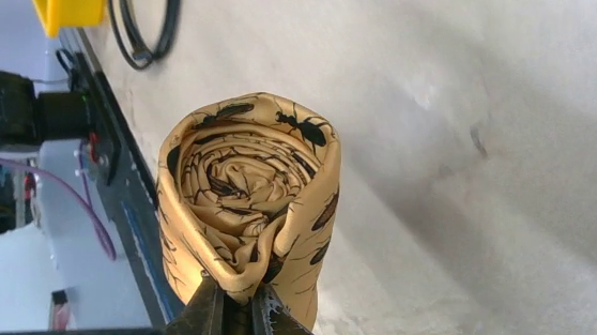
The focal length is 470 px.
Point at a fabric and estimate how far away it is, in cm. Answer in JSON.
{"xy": [250, 152], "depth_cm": 15.6}
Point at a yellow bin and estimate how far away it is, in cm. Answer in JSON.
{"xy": [71, 4], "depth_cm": 51.8}
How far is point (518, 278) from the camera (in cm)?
16.8
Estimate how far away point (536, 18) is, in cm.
15.3
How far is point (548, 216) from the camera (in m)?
0.157
